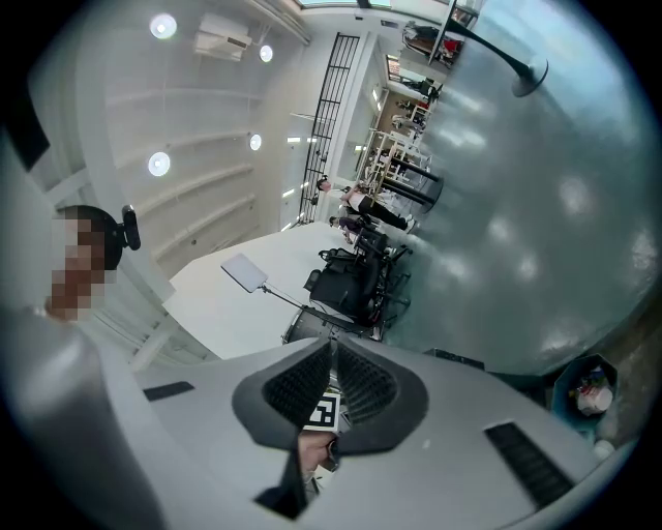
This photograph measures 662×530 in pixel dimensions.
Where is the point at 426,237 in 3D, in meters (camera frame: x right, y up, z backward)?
(1.159, 0.286, -1.741)

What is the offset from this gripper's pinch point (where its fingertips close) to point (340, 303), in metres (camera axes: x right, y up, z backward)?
(0.098, -0.417, -1.561)

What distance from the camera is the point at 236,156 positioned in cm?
497.5

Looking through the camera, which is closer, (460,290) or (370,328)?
(460,290)

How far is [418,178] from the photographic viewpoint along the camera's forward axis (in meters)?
3.04

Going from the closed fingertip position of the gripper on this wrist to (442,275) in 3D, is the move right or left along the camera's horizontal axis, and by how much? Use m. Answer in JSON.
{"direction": "right", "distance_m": 0.932}

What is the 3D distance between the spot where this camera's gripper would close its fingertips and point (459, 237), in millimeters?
1472

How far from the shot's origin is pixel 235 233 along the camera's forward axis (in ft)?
21.92

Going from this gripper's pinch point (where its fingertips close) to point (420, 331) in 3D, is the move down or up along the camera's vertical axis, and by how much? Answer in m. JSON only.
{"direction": "down", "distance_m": 0.530}

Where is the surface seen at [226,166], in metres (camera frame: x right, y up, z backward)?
(-4.098, 3.648, -4.778)

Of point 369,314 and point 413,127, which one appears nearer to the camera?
point 369,314

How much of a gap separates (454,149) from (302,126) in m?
6.90

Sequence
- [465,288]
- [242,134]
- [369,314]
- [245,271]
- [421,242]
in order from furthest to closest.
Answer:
[242,134], [369,314], [421,242], [245,271], [465,288]

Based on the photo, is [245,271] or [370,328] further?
[370,328]

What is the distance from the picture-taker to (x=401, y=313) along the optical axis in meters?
1.59

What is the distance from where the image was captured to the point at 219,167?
4551 millimetres

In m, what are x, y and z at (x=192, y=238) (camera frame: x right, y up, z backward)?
(-5.118, 0.816, -4.575)

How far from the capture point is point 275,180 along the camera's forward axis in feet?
21.70

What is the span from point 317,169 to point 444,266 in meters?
6.83

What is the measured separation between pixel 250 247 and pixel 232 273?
6.763ft

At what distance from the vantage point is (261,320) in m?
1.70

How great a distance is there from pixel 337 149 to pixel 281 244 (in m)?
4.21

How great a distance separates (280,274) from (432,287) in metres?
2.31

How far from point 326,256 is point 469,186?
6.595 feet

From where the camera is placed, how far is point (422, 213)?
2.17 metres

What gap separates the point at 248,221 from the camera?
7253 mm

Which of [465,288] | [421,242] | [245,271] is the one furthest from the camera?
[421,242]
